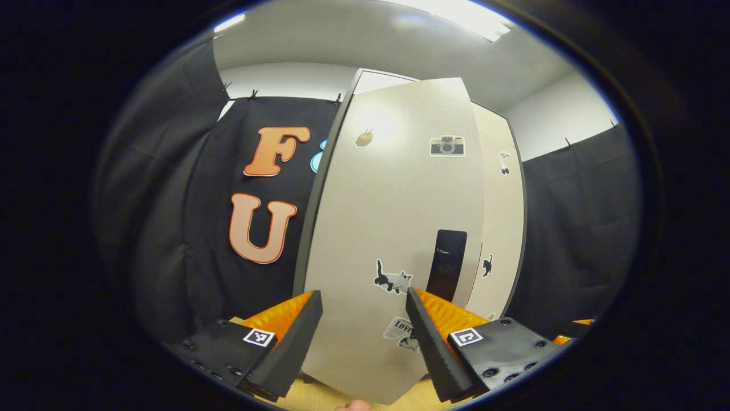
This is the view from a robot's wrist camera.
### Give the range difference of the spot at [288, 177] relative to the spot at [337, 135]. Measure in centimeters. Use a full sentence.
The spot at [288, 177] is farther from the camera than the spot at [337, 135] by 38.5 centimeters.

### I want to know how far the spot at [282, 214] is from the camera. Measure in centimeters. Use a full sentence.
In this image, the depth of the spot at [282, 214] is roughly 68.6 centimeters.

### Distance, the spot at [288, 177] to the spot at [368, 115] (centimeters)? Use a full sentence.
The Euclidean distance from the spot at [288, 177] to the spot at [368, 115] measures 52.0 centimeters.

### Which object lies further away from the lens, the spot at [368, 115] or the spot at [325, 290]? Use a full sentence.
From the camera's viewpoint, the farther of the spot at [368, 115] and the spot at [325, 290] is the spot at [368, 115].

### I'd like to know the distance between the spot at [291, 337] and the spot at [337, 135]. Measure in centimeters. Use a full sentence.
The vector from the spot at [291, 337] to the spot at [337, 135] has a length of 36.0 centimeters.

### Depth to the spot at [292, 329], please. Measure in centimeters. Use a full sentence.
The spot at [292, 329] lies at roughly 7.9 centimeters from the camera.

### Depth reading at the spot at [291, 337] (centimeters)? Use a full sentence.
Relative to the camera, the spot at [291, 337] sits at a depth of 7.0 centimeters.

